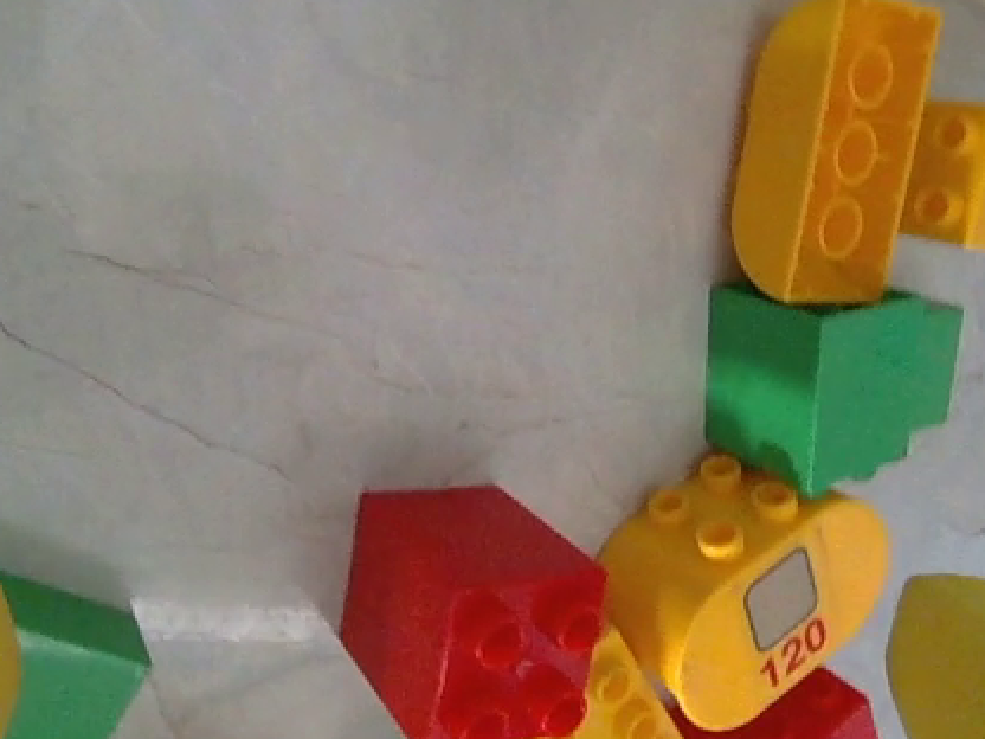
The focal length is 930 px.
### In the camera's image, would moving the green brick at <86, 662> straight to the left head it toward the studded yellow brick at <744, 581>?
no

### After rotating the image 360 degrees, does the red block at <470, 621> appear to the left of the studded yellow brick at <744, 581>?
yes

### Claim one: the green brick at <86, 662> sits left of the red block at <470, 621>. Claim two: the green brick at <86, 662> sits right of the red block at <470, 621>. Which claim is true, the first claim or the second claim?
the first claim

